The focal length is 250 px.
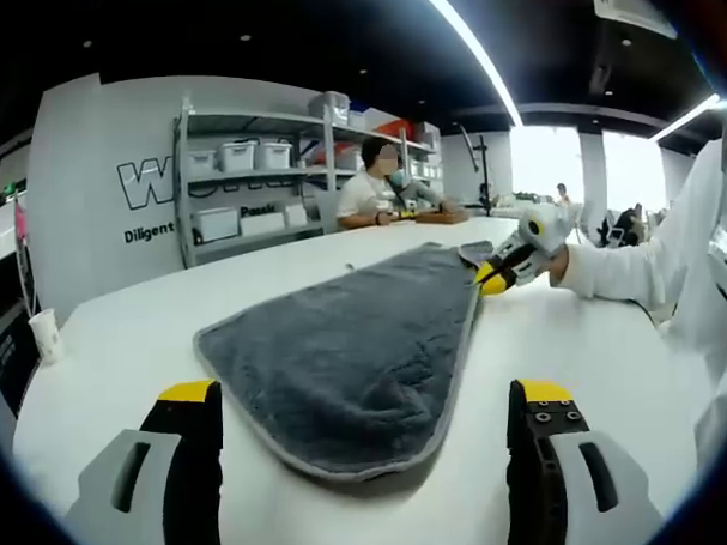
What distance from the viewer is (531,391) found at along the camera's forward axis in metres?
0.080

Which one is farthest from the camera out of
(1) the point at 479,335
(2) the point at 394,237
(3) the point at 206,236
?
(3) the point at 206,236

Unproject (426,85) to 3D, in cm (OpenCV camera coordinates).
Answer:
(102.1, -299.9, 318.2)

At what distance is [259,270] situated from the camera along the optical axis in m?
0.642

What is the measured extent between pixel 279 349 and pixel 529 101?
21.088 feet

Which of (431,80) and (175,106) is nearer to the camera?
(175,106)

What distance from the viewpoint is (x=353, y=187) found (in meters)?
1.582

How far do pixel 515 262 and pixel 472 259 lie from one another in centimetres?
20.7

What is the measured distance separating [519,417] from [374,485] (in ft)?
0.328

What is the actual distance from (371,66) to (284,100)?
1.218 m

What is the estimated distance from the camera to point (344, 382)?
0.201m

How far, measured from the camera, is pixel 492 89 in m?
3.229

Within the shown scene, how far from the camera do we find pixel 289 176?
281.5 centimetres

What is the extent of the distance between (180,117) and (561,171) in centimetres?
712.9

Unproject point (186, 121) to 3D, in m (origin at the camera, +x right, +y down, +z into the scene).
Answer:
(-1.343, -1.145, 1.317)

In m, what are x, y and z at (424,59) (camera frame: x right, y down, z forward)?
(0.797, -2.773, 2.367)

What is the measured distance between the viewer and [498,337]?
10.38 inches

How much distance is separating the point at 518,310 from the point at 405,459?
0.287 metres

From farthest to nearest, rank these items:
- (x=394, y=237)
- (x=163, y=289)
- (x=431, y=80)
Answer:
(x=431, y=80) > (x=394, y=237) > (x=163, y=289)

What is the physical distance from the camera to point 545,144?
4.453 m

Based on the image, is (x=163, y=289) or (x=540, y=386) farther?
(x=163, y=289)

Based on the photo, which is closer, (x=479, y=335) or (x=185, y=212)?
(x=479, y=335)

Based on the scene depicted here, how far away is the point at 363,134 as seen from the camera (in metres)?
2.952
